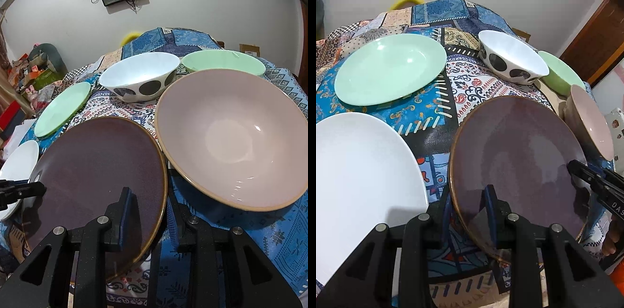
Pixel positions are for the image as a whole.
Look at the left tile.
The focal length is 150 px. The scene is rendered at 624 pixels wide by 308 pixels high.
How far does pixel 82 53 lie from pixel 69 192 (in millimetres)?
1780

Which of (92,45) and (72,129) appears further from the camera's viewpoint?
(92,45)

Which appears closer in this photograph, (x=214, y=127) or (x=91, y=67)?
(x=214, y=127)

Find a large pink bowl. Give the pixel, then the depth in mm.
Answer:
(240, 137), 144 mm

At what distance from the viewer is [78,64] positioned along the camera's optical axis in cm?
135.8

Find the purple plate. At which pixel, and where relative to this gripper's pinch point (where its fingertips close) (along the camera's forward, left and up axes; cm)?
[102,171], offset (1.8, 4.7, 2.2)

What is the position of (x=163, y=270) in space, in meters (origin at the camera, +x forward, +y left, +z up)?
(0.084, -0.008, -0.087)

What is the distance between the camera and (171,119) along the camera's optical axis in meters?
0.129

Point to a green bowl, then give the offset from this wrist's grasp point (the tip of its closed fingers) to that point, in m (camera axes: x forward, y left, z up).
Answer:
(223, 61), offset (0.099, -0.148, 0.224)

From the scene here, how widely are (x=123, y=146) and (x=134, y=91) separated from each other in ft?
0.306

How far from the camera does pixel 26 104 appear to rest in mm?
1051

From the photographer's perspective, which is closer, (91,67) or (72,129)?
(72,129)

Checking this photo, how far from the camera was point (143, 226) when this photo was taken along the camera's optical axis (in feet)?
0.322

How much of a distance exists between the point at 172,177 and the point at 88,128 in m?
0.127

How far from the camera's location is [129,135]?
154 millimetres

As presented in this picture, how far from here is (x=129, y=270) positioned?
0.282 ft

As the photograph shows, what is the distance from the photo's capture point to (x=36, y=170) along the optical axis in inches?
6.52

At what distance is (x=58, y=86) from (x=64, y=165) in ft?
3.442

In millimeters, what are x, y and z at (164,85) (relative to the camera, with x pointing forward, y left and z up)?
(203, -16, 103)

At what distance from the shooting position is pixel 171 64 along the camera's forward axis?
223 mm
